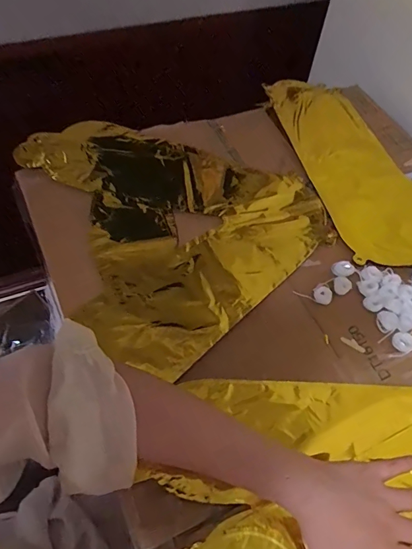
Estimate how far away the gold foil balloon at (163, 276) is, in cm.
52.0
